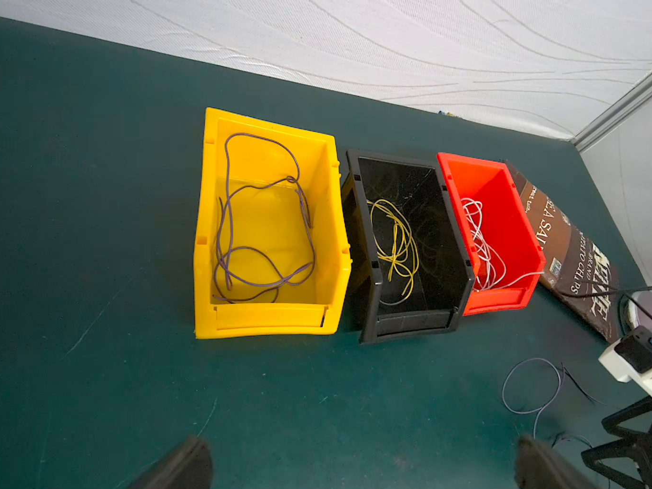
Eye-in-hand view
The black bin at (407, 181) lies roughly 33.5 cm from the fingertips.
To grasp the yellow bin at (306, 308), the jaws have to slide left.
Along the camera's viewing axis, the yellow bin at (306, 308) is 28.1 cm out.
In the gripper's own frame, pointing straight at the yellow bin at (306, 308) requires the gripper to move down.
